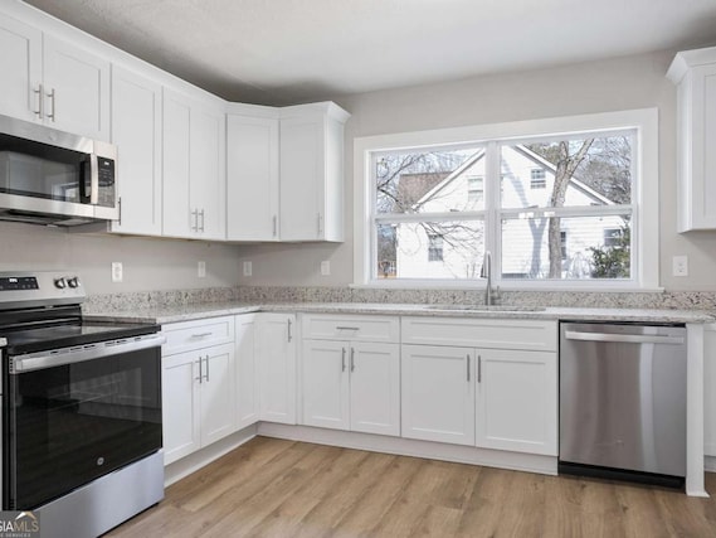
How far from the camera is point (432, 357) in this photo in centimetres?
297

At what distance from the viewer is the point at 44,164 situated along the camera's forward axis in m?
2.22

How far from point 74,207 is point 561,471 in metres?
2.86

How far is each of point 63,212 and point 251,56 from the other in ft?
5.07

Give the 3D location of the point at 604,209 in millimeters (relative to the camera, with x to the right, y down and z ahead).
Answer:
(1611, -386, 3235)

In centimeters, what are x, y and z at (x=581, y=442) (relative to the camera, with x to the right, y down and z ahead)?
(121, 94, 268)

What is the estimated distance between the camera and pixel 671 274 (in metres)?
3.05

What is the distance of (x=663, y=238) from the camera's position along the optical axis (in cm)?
307

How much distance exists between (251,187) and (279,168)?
266 millimetres

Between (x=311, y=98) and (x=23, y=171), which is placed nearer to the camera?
(x=23, y=171)

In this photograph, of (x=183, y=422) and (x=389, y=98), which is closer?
(x=183, y=422)

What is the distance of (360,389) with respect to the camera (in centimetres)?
314

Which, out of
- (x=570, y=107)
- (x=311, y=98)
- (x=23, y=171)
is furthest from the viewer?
(x=311, y=98)

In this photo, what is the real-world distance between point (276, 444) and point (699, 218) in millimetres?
2876

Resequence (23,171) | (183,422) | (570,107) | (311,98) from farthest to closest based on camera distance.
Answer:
(311,98)
(570,107)
(183,422)
(23,171)

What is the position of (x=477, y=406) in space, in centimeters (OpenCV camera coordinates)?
(69, 79, 287)

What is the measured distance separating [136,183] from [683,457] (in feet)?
10.6

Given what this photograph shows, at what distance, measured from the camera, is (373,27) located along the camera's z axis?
2755mm

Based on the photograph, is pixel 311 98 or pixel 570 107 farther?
pixel 311 98

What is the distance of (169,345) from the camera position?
261 centimetres

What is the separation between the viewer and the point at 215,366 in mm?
2949

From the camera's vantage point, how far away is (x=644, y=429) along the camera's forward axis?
2.57 m

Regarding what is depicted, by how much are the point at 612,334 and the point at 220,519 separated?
7.03ft
